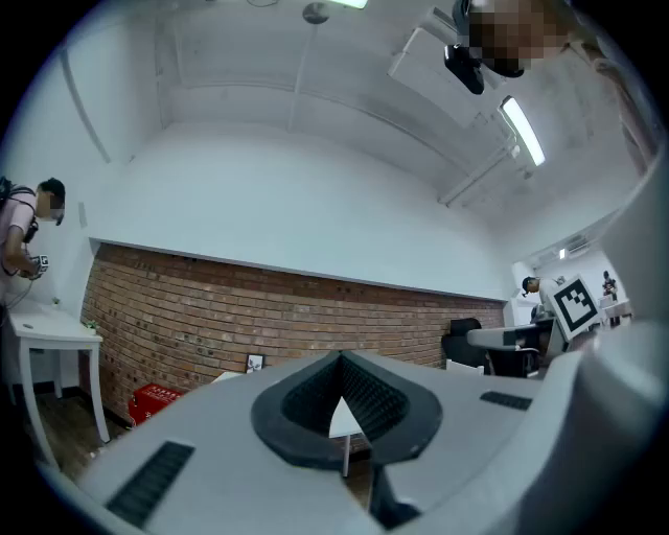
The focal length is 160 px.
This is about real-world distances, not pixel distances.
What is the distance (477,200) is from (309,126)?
2839 mm

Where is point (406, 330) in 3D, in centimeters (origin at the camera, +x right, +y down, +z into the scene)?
(59.2, 52.1, 121.2)

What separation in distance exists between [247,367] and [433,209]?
7.947 feet

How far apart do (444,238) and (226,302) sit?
7.208 feet

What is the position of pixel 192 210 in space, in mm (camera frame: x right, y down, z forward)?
(-1002, -411, 845)

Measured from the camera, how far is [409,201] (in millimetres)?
1621

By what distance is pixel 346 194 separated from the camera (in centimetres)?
132.1

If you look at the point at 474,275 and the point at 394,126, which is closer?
the point at 394,126

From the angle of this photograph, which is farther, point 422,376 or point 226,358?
point 226,358

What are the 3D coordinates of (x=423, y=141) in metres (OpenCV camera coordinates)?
(1.036, -1.500, 1.409)

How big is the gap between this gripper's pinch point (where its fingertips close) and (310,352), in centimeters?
98.0

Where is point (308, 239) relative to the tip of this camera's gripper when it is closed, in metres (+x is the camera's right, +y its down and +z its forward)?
(-0.190, -0.253, 0.946)

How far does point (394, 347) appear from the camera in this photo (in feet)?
3.704

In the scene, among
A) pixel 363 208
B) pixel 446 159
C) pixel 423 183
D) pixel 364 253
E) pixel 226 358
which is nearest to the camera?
pixel 226 358

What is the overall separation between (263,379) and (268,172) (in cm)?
147.3

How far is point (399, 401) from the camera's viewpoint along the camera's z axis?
0.051 meters

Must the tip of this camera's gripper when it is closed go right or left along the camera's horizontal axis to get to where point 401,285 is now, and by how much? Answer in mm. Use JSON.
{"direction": "right", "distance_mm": 514}

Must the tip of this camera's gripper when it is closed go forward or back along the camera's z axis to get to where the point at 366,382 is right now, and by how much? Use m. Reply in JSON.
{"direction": "back", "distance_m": 0.036}

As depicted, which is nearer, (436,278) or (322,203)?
(322,203)

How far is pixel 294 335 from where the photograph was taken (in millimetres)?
949

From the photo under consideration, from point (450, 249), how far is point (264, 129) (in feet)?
8.288

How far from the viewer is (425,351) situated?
1.204m

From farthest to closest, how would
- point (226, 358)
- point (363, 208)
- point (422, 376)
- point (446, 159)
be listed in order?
1. point (446, 159)
2. point (363, 208)
3. point (226, 358)
4. point (422, 376)

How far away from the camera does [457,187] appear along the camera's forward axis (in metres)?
1.607

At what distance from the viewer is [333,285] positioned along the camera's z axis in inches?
45.30

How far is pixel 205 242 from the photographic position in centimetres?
81.9

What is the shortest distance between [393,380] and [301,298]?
1.031 metres
